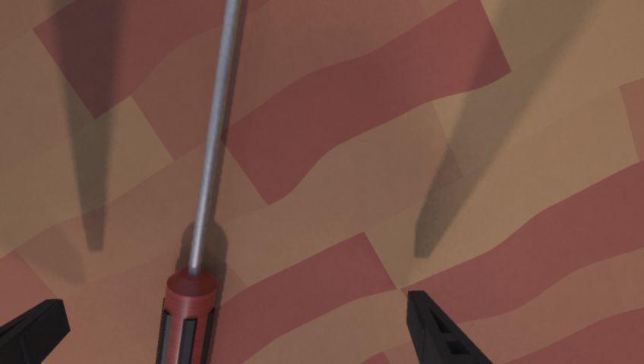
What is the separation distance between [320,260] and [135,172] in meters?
0.058

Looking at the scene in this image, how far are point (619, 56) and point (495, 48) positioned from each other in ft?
0.101

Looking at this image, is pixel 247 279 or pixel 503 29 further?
pixel 247 279

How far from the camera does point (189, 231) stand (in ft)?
0.377

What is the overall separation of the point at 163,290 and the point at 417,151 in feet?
0.283

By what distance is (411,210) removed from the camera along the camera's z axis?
111mm

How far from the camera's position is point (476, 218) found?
4.39 inches

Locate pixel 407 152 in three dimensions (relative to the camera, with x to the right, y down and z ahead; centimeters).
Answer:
(2.3, -0.8, 10.7)

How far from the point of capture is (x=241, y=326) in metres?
0.124

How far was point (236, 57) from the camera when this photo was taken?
10.1 centimetres

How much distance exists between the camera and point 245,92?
0.338 feet

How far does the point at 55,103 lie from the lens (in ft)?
0.345

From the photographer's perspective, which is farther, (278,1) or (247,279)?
(247,279)

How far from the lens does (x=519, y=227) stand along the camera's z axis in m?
0.112

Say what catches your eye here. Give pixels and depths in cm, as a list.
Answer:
- screwdriver (194, 280): 10.7 cm

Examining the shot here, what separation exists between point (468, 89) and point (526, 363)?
0.294 ft

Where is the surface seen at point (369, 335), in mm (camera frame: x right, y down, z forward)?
(15, 48, 124)
